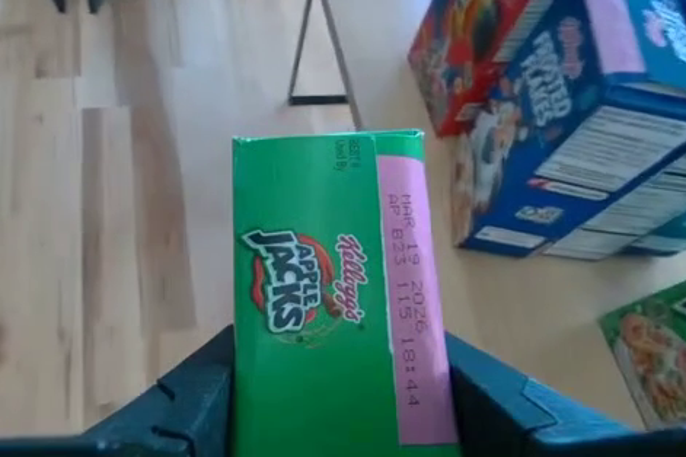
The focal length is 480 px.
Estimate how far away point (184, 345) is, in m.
0.374
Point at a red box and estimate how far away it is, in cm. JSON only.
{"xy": [472, 35], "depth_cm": 25.8}
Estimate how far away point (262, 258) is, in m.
0.088
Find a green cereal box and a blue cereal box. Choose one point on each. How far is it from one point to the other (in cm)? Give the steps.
Green cereal box: at (345, 434), depth ≈ 7.6 cm
Blue cereal box: at (602, 101), depth ≈ 16.6 cm
Offset in the image plane ≈ 13.2 cm
Depth offset = 16.6 - 7.6 = 9.0 cm
Straight-line distance = √(offset in the image plane² + depth offset²) = √(13.2² + 9.0²) = 16.0 cm
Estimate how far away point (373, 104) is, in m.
0.309
